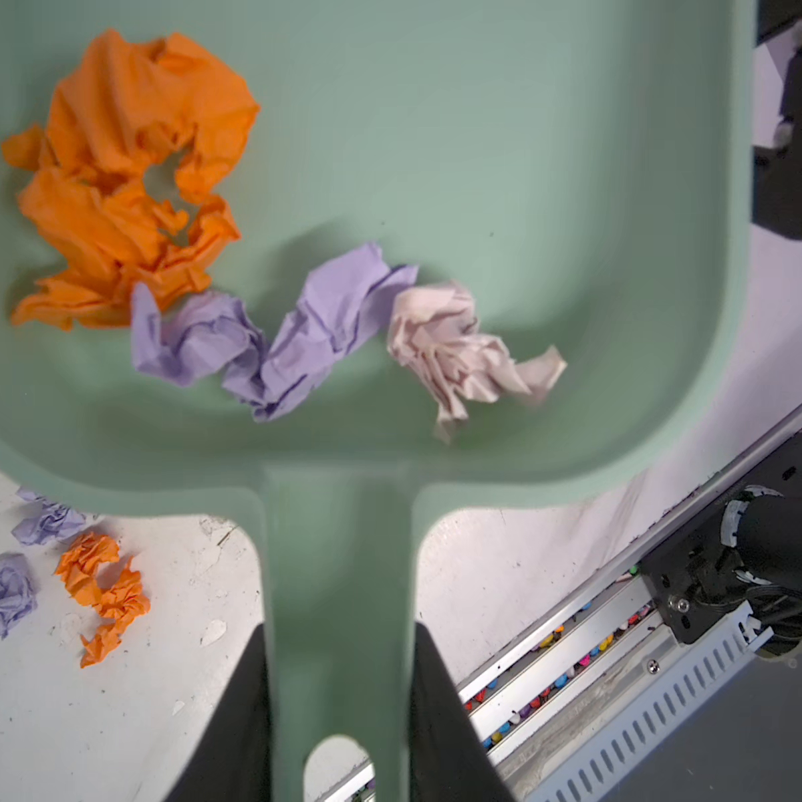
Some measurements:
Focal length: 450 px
> How close are the fingertips to the green dustpan seen at (525, 140), distance-wise? A rough figure will do.
Close to 110mm.
